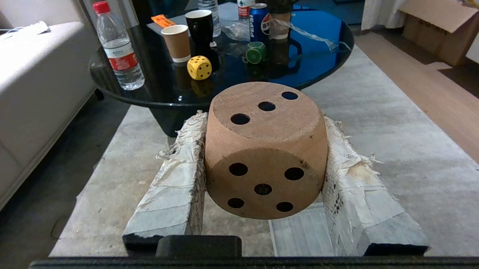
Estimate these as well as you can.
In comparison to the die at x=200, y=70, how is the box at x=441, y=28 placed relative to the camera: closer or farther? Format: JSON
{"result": "farther"}

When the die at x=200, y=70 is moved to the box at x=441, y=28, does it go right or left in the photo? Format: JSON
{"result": "right"}

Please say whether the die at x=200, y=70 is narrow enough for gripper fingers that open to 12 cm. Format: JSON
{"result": true}

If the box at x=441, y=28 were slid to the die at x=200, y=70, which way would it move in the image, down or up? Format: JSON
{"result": "down"}

